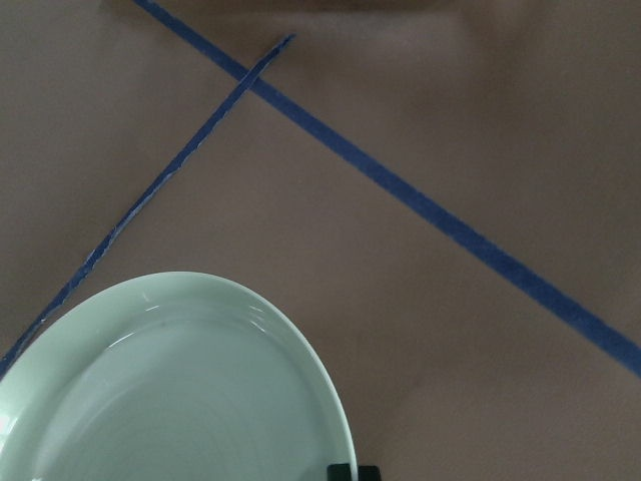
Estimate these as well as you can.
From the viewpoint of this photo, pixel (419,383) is 234 millimeters away.
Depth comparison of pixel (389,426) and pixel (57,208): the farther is pixel (57,208).
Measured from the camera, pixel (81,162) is 346 millimeters away.
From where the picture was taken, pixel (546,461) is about 210 millimeters away.
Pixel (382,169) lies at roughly 271 millimeters from the camera.
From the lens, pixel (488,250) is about 241 millimeters away.
